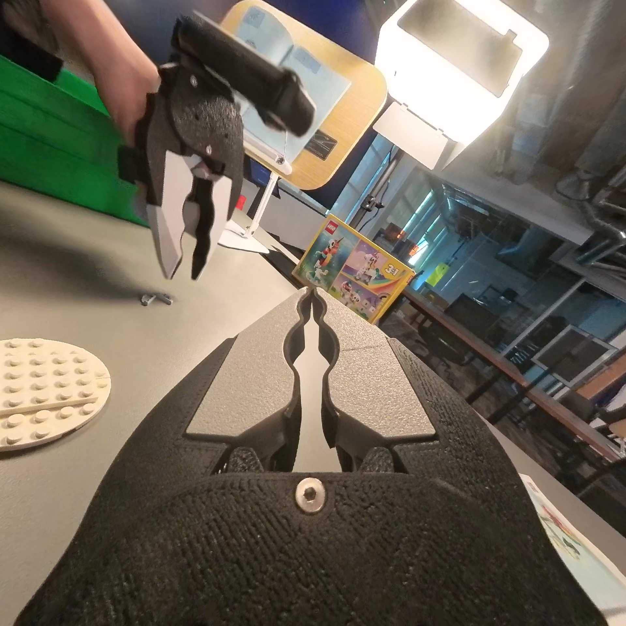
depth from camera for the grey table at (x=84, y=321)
about 6.9 inches
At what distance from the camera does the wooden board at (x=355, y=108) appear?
about 17.5 inches
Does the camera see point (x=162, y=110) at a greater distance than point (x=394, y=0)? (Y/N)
N
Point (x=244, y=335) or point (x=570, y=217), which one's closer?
point (x=244, y=335)
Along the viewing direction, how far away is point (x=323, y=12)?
about 51.6 inches
